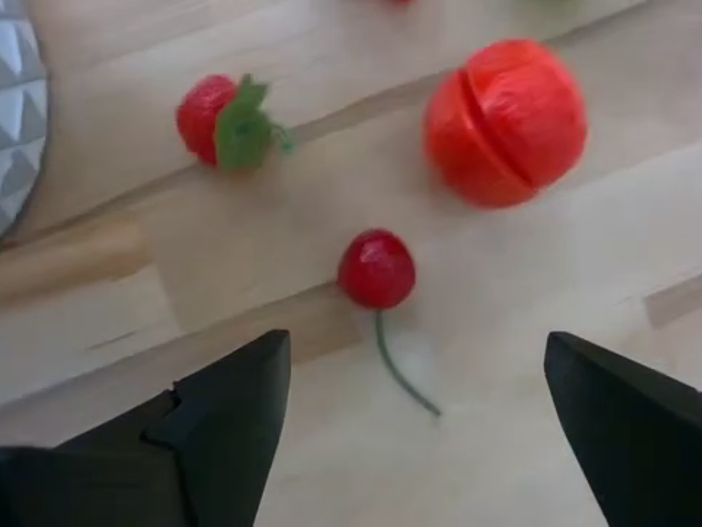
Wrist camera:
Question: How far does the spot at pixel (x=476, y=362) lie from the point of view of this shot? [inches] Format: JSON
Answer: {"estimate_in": 6.2}

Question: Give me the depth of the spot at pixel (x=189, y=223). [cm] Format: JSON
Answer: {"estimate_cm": 15.2}

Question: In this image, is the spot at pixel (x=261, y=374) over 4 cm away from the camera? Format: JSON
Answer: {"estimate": true}

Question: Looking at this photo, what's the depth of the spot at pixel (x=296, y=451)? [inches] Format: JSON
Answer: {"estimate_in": 6.1}

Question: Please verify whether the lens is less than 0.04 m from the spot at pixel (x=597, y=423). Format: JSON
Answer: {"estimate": false}

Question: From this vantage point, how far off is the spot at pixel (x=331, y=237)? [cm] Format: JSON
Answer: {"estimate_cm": 15.3}

